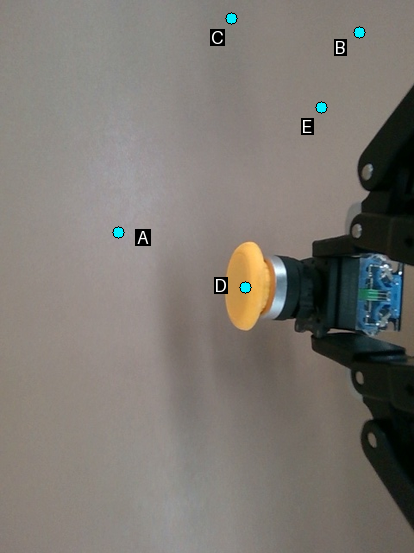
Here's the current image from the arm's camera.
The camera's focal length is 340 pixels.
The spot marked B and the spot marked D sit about 37.6 cm from each other.
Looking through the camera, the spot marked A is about 32.1 cm away.
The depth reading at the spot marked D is 14.5 cm.
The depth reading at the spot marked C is 33.6 cm.
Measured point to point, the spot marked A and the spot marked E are 25.3 cm apart.
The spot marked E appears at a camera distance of 35.5 cm.
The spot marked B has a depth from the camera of 36.1 cm.
